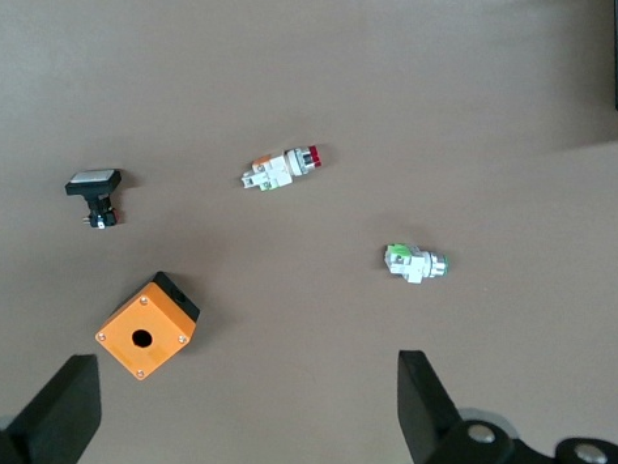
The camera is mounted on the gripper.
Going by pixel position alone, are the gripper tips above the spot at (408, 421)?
Yes.
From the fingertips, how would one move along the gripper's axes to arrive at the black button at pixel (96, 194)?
187 millimeters to the left, 8 millimeters up and 367 millimeters forward in the hand's frame.
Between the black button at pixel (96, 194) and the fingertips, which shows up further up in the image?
In the image, the black button at pixel (96, 194) appears further up.
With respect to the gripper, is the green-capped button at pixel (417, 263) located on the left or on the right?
I'd say right.
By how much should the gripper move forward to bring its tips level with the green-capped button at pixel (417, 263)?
Roughly 373 millimeters.
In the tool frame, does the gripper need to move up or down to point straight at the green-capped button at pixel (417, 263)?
In gripper coordinates, pointing straight at the green-capped button at pixel (417, 263) requires the gripper to move down.
